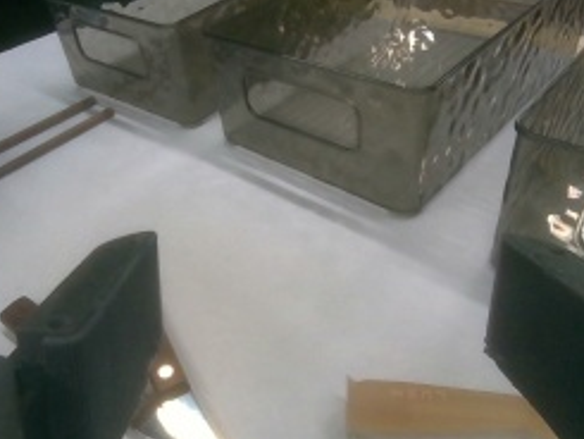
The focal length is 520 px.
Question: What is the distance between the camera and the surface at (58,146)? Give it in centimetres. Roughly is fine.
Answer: 37 cm

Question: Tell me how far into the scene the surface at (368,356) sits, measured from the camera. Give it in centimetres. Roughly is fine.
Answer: 22 cm

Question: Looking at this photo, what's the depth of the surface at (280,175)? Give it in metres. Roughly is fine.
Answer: 0.33 m

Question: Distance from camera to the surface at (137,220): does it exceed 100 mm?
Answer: yep

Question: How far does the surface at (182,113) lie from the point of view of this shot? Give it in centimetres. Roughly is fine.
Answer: 37 cm

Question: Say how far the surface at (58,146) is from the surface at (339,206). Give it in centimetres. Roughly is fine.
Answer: 22 cm

